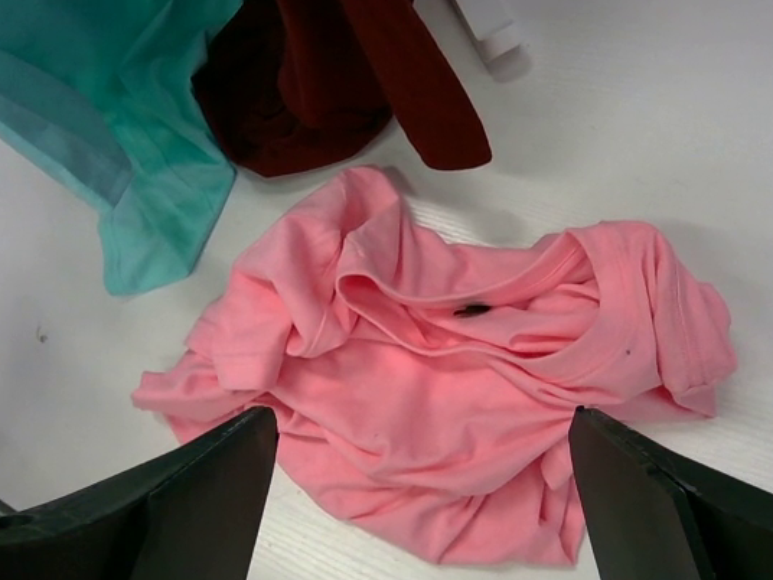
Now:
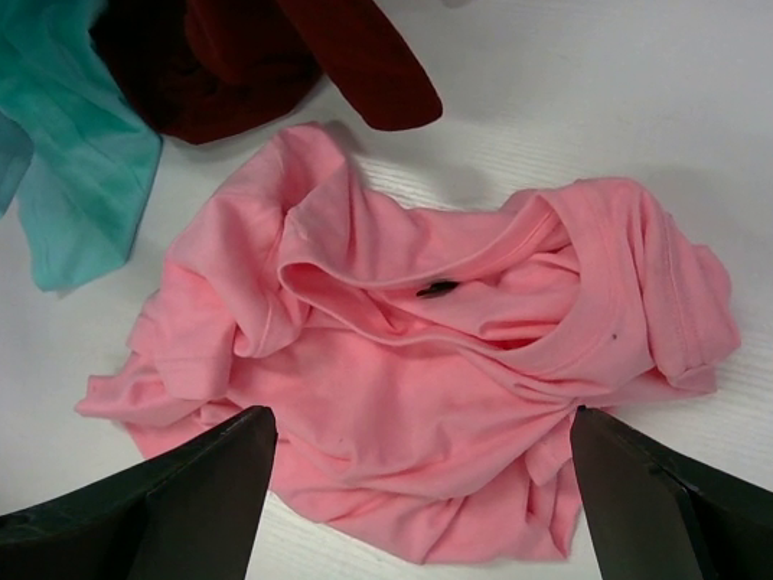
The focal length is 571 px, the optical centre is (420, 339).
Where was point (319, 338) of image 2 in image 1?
[360, 348]
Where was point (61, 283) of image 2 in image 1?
[128, 289]
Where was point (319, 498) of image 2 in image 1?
[345, 496]
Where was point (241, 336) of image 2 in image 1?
[295, 336]
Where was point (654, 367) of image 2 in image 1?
[661, 384]
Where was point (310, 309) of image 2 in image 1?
[358, 319]
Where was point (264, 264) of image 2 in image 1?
[321, 278]
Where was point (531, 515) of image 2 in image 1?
[543, 520]
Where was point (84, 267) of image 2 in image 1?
[150, 276]
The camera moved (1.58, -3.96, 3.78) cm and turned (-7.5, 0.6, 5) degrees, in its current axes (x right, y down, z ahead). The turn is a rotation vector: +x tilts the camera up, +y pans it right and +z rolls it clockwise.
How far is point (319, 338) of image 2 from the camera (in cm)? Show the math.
Same point in image 1: (360, 348)
Lens distortion: small
Without the rotation = (360, 348) rotated by (7.5, -0.6, -5) degrees = (351, 279)
Disparity in y = 279 − 338 = -59 px
Pixels from centre = 279 − 339 = -60 px
Depth = (focal length × move down − pixels from centre × move ahead) / disparity = (571 × (-3.96) − (-60) × 3.78) / (-59) = (-2261.16 − (-226.8)) / (-59) = -2034.36 / (-59) = 34.5 cm
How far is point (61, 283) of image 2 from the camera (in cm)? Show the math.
Same point in image 1: (128, 289)
Lens distortion: small
Without the rotation = (128, 289) rotated by (7.5, -0.6, -5) degrees = (109, 239)
Disparity in x = 109 − 61 = 48 px
Pixels from centre = 109 − 420 = -311 px
Depth = (focal length × move right − pixels from centre × move ahead) / disparity = (571 × 1.58 − (-311) × 3.78) / 48 = (902.18 − (-1175.58)) / 48 = 2077.76 / 48 = 43.3 cm
